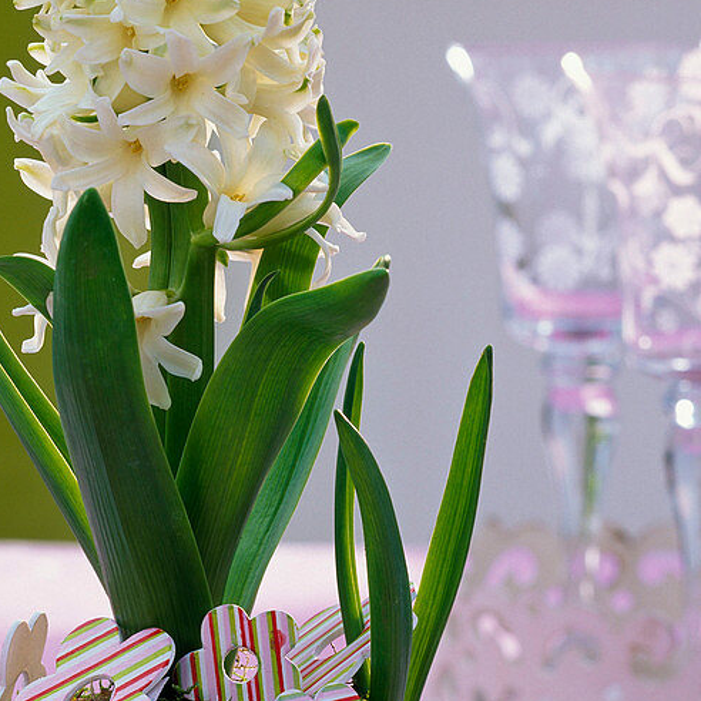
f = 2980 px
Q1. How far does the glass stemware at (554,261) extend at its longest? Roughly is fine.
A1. 213 mm or so.

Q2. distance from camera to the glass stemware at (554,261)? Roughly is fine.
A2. 1188 mm.

